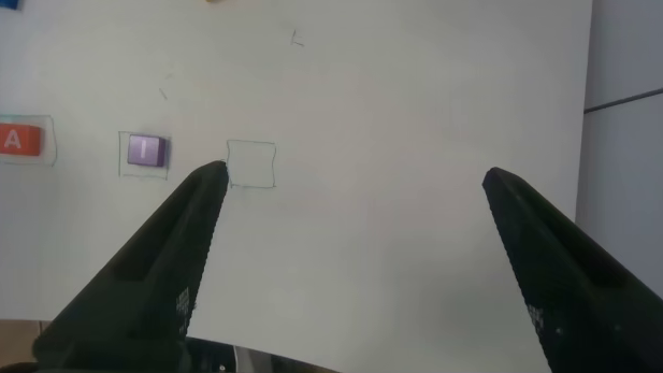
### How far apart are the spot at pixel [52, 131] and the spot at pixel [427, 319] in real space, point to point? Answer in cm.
Estimated: 43.7 centimeters.

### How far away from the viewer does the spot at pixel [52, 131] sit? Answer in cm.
Looks like 34.9 centimeters.

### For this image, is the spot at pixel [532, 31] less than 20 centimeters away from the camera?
no

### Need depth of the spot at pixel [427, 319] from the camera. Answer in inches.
Depth: 14.9 inches.

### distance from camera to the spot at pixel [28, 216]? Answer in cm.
Depth: 34.9 centimeters.

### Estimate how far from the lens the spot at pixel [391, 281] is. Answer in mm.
About 374 millimeters from the camera.

